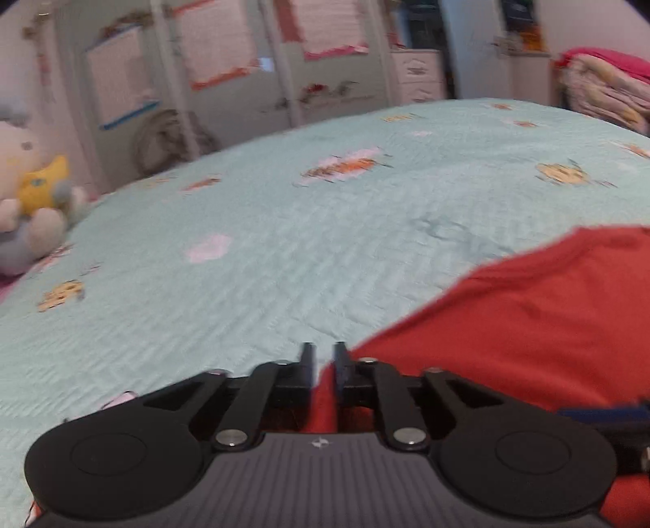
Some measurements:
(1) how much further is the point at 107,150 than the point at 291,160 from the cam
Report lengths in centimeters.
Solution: 93.1 centimeters
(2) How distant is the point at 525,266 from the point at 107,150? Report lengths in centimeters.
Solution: 216.1 centimeters
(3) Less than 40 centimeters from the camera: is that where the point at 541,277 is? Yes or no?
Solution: yes
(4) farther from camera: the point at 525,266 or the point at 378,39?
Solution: the point at 378,39
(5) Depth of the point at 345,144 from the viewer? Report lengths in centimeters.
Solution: 57.9 centimeters
